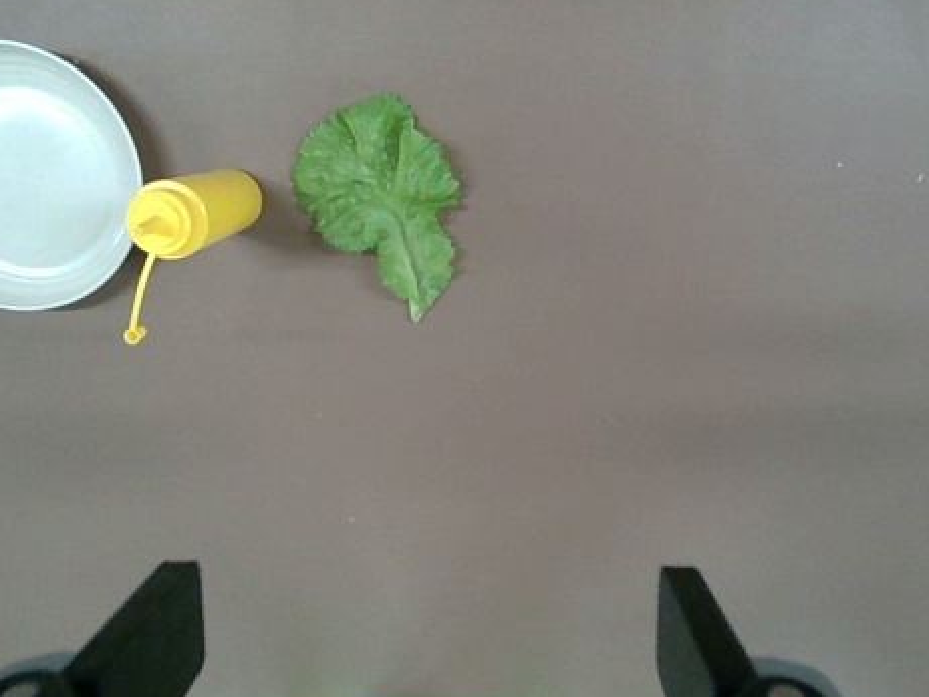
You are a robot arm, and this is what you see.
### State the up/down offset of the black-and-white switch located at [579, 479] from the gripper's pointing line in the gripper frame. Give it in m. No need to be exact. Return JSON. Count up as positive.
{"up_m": null}

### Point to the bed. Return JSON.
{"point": null}

